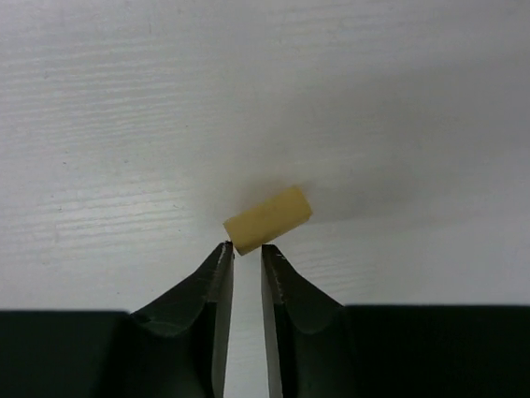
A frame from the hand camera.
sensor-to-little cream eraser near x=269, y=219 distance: 14 cm
